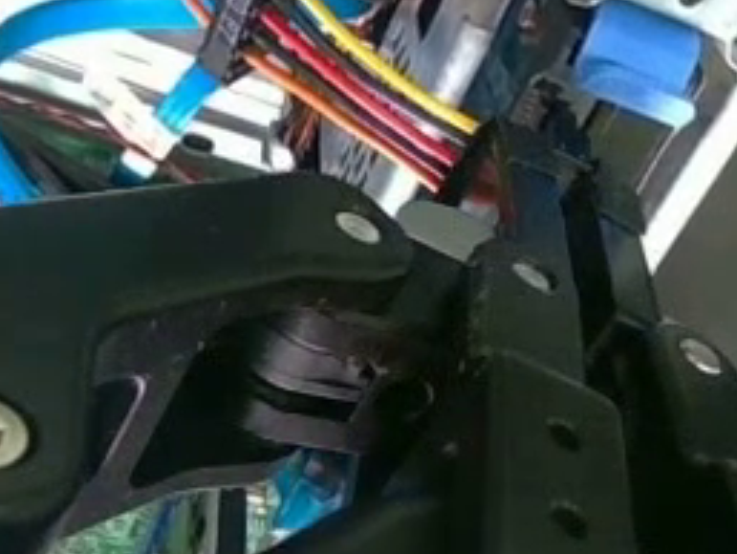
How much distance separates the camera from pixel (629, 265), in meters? 0.137
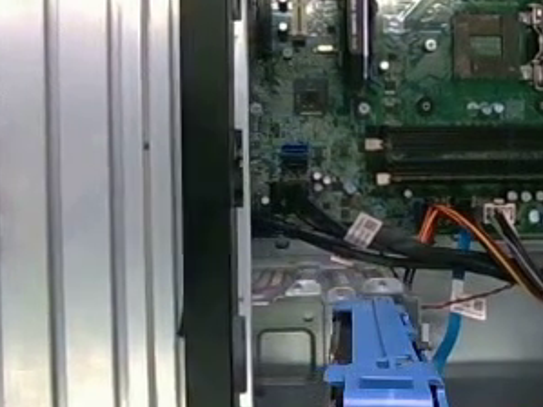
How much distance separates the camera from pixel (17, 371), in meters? 0.476
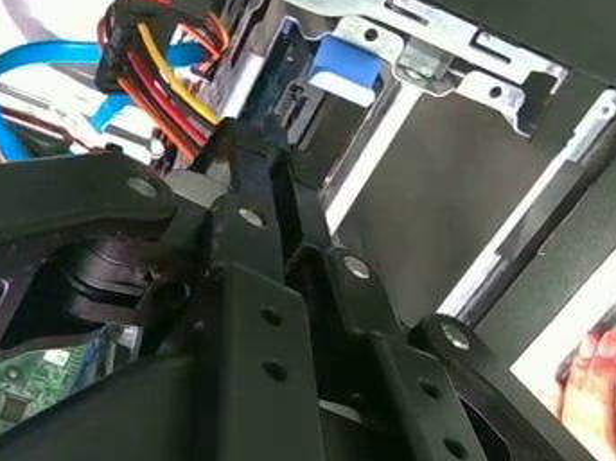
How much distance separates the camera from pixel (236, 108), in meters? 0.190
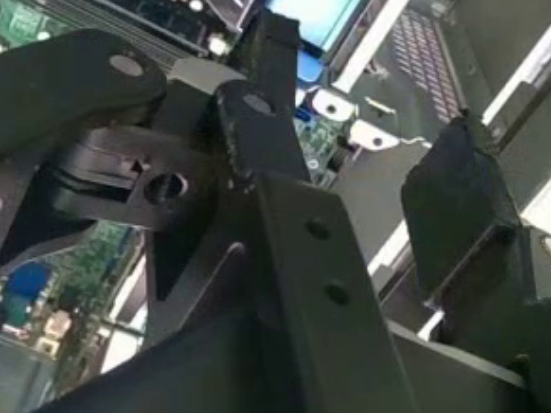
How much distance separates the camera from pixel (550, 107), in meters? 0.205
